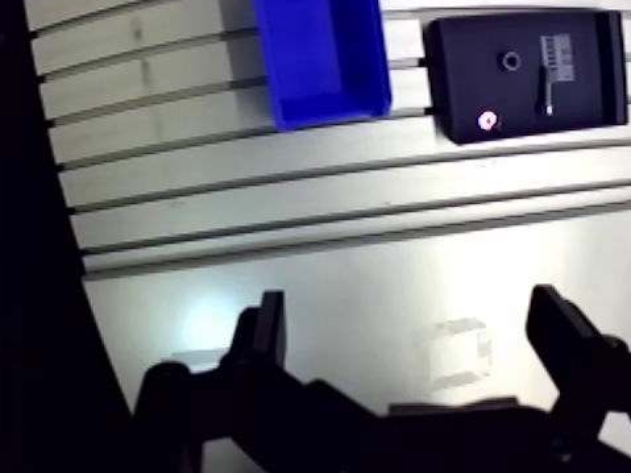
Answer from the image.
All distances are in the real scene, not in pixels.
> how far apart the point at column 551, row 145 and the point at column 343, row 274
27.1 cm.
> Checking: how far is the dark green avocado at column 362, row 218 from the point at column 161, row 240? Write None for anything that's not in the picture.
None
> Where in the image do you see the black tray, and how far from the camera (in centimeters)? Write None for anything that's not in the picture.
column 456, row 63, 46.4 cm
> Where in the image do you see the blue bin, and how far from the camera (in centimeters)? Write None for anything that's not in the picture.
column 319, row 50, 46.3 cm
